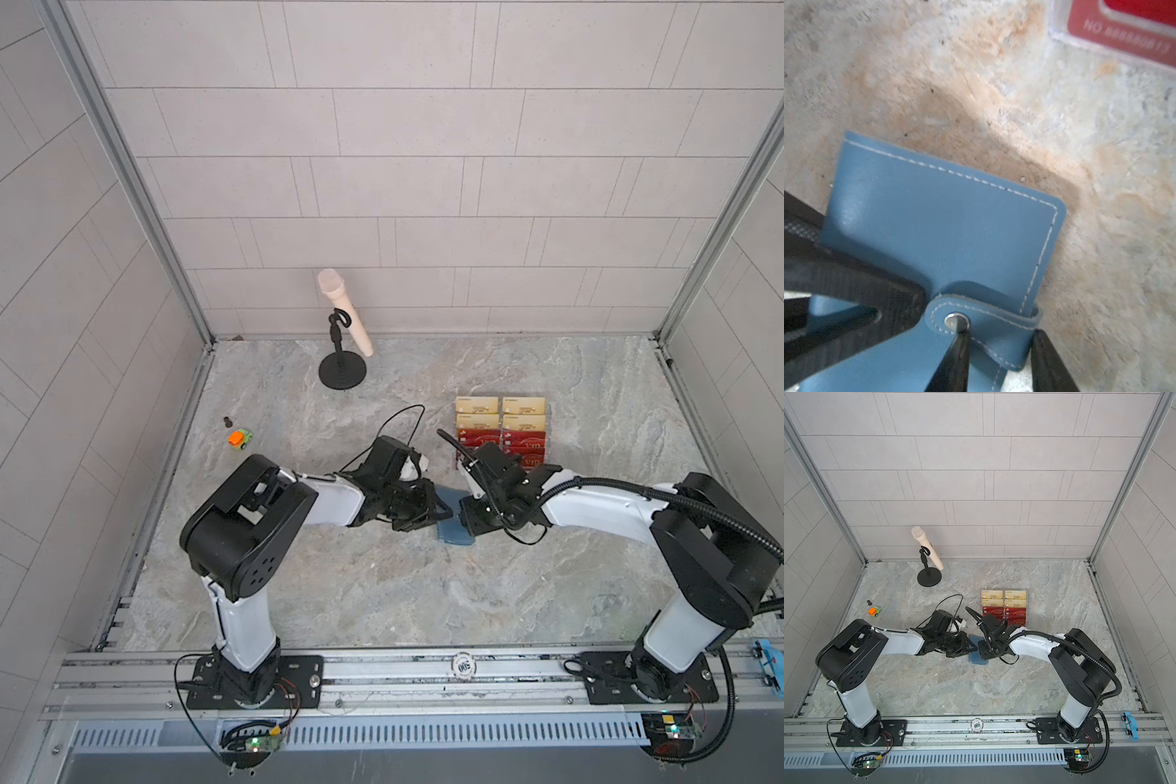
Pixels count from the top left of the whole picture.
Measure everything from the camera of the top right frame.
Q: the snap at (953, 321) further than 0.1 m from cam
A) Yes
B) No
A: B
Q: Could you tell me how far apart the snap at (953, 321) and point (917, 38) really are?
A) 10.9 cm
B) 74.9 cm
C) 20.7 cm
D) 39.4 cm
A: A
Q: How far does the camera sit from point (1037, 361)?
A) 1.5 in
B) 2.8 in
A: B
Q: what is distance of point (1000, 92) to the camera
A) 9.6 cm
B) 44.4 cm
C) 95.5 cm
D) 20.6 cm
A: A
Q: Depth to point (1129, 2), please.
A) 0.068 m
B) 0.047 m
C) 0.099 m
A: A
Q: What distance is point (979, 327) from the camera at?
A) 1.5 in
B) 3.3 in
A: B
